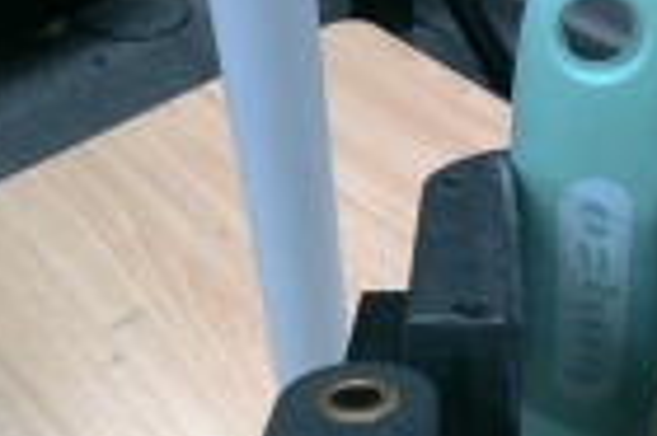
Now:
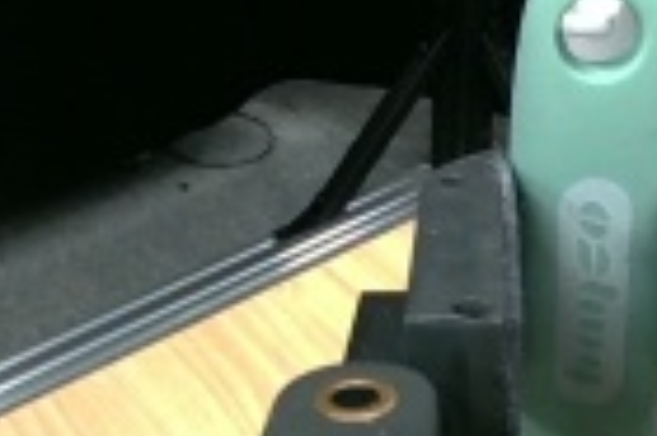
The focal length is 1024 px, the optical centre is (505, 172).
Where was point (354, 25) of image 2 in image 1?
out of view
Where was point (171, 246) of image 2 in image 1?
[88, 120]
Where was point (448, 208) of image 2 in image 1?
on the gripper
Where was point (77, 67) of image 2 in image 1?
out of view
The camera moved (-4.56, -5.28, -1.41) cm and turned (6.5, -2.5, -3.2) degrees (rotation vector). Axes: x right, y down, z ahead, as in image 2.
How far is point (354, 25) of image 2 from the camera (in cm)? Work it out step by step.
Same point in image 1: out of view, so can't triangulate
Depth ≈ 186.2 cm
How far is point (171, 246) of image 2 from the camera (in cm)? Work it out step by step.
Same point in image 1: (88, 120)
Lens distortion: small
With the camera's turn undone = (88, 120) rotated by (-6.5, 2.5, 3.2) degrees = (140, 215)
Disparity in x = 140 - 171 = -31 px
Pixels from centre = 140 - 505 = -365 px
Depth = (focal length × move right - pixels from centre × move ahead) / disparity = (1024 × (-4.56) - (-365) × (-1.41)) / (-31) = (-4669.44 - 514.65) / (-31) = -5184.09 / (-31) = 167.2 cm
